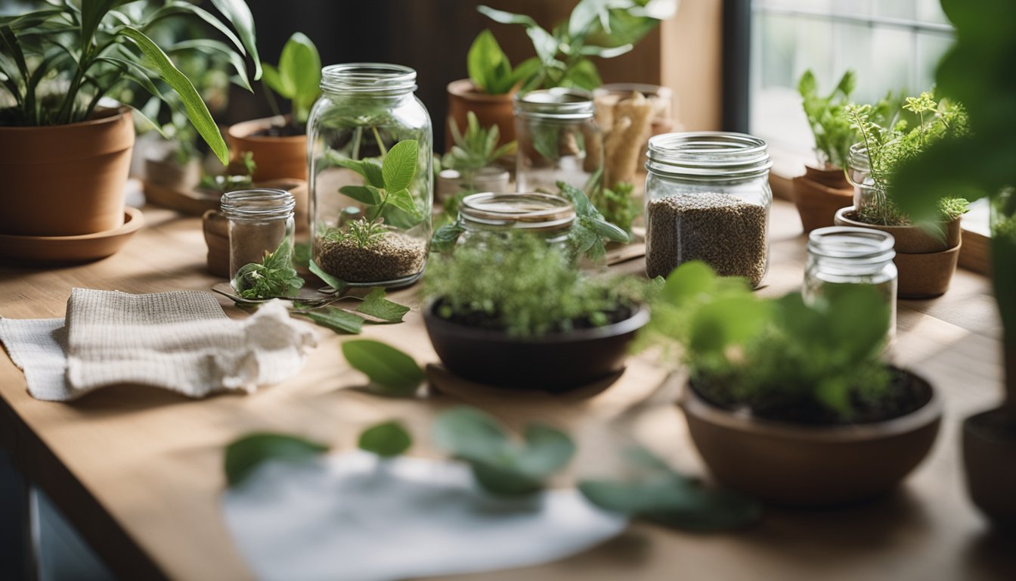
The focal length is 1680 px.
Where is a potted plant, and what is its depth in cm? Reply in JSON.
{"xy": [792, 389], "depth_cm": 102.3}
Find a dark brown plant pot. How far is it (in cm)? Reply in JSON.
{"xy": [811, 452], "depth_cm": 99.2}
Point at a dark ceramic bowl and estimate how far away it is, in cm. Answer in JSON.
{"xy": [534, 353], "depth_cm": 115.1}
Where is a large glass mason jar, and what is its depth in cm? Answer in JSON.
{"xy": [370, 175], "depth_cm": 142.7}
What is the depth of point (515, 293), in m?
1.15
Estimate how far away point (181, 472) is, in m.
1.09
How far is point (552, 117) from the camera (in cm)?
162.2
